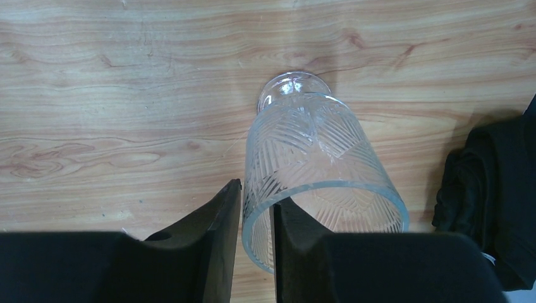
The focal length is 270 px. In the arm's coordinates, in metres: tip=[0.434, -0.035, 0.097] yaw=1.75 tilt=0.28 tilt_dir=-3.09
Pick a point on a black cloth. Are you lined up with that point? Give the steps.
Black cloth: at (486, 194)
Where the gripper would land: (254, 185)
Error right in the image ≈ 0.167 m
Error up in the image ≈ -0.036 m
Image right, in the arm's axes = (cos(yaw), sin(yaw)) = (cos(1.75), sin(1.75)) = (-0.178, 0.984)
Image up, in the arm's axes = (-sin(yaw), cos(yaw)) = (-0.984, -0.178)
Move = error right × image right + error up × image up = 0.167 × (-0.178, 0.984) + (-0.036) × (-0.984, -0.178) = (0.006, 0.171) m
Goal = tip + move = (0.434, -0.035) + (0.006, 0.171) = (0.440, 0.136) m
Distance to move = √(0.006² + 0.171²) = 0.171 m
Lined up (within 0.02 m)? 0.171 ≥ 0.02, so no
